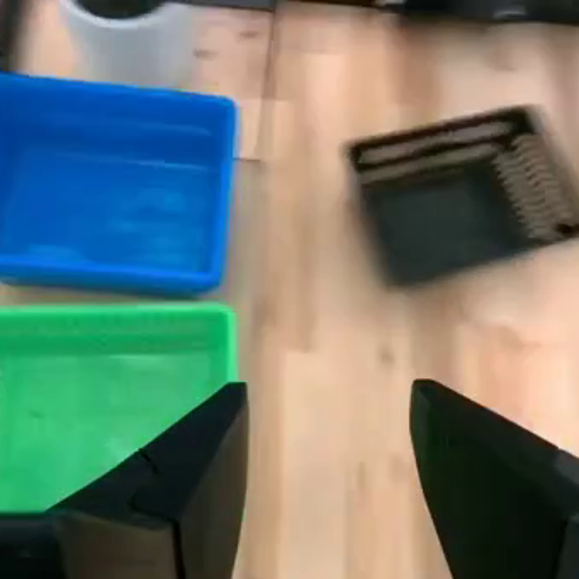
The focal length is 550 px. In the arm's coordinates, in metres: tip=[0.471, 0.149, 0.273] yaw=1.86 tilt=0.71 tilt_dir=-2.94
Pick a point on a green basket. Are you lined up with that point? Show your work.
Green basket: at (61, 408)
Where the gripper would land if lowered vertically: (263, 486)
Error right in the picture: about -0.123 m
Error up in the picture: about 0.040 m
Picture right, in the arm's axes = (cos(yaw), sin(yaw)) = (cos(1.86), sin(1.86)) = (-0.285, 0.958)
Picture up, in the arm's axes = (-sin(yaw), cos(yaw)) = (-0.958, -0.285)
Move = error right * picture right + error up * picture up = -0.123 * (-0.285, 0.958) + 0.040 * (-0.958, -0.285) = (-0.003, -0.129) m
Target = tip + move = (0.471, 0.149) + (-0.003, -0.129) = (0.468, 0.020) m
Distance to move = sqrt((-0.003)^2 + (-0.129)^2) = 0.129 m
Lined up (within 0.02 m)? 0.129 >= 0.02, so no
